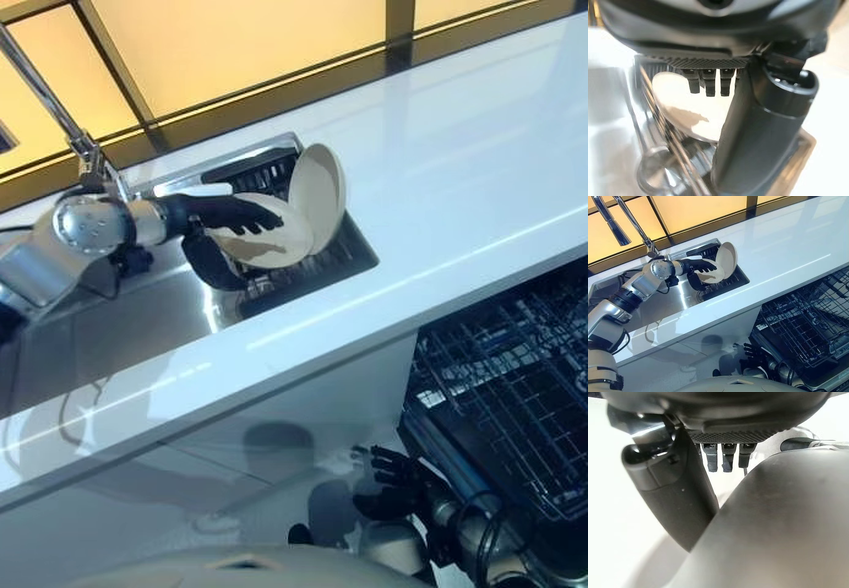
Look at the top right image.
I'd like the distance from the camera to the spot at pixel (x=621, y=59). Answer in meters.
Its depth is about 0.301 m.

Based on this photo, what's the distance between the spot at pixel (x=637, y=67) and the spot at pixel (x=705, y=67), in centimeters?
Just about 30.6 cm.

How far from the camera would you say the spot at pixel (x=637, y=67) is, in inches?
The camera is 12.0 in from the spot at pixel (x=637, y=67).

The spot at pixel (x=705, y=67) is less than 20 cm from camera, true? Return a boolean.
true

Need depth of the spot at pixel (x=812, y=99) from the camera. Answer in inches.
2.2 in or so.

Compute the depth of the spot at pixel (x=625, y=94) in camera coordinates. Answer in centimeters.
34.7 cm from the camera.

